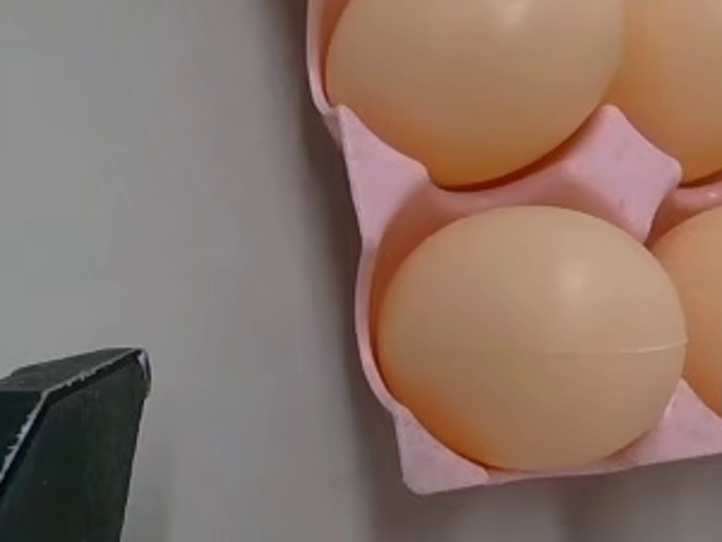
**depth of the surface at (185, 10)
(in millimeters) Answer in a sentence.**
Looking through the camera, the surface at (185, 10) is about 184 mm away.

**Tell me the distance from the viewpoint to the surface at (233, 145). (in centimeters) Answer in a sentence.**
Measured from the camera, the surface at (233, 145) is 17.4 cm away.

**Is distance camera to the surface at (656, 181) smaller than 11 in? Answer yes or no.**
Yes

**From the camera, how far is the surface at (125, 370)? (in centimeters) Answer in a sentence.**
From where the picture was taken, the surface at (125, 370) is about 9.4 cm away.

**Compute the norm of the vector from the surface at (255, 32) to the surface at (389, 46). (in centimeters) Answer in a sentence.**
Measured in 3D, the distance from the surface at (255, 32) to the surface at (389, 46) is 4.9 cm.

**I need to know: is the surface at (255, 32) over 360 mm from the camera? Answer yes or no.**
No

